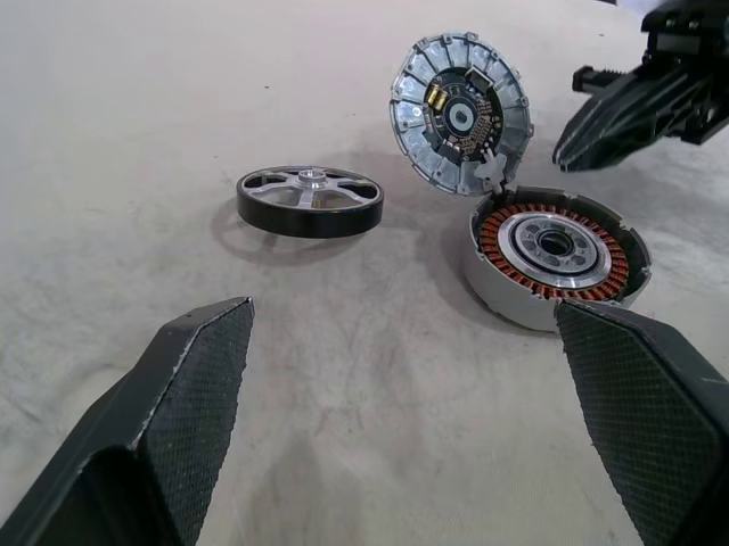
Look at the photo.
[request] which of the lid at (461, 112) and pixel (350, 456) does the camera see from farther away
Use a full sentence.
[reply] Ranking the lid at (461, 112) and pixel (350, 456) by depth, the farther comes out as the lid at (461, 112).
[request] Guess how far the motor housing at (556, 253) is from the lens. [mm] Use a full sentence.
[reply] The range from the camera to the motor housing at (556, 253) is 236mm.
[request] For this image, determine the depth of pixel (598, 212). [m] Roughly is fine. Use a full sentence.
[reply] Pixel (598, 212) has a depth from the camera of 0.25m.
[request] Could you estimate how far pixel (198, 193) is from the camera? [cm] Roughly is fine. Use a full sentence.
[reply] Measured from the camera, pixel (198, 193) is 28cm away.
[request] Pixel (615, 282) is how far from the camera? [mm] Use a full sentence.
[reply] Looking through the camera, pixel (615, 282) is about 223mm away.
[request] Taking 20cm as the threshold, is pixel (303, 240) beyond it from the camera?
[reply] Yes.
